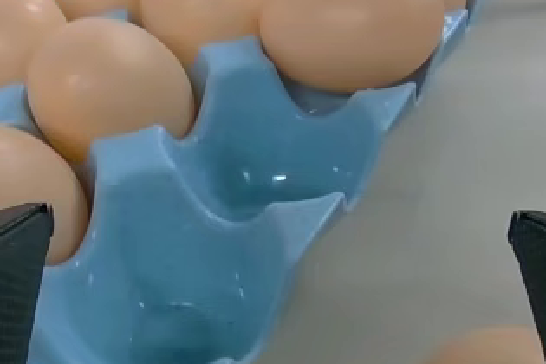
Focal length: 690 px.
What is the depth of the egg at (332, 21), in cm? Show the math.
Real size: about 4.9 cm
Edge pixels: (262, 33), (442, 3)
Size in pixels = sqrt((442 - 262)^2 + (33 - 3)^2) = 182 px
Distance = focal length * real size / size in pixels = 690 * 4.9 / 182 = 18.6 cm
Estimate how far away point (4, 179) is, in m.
0.138
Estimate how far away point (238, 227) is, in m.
0.154
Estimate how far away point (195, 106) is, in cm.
18.1
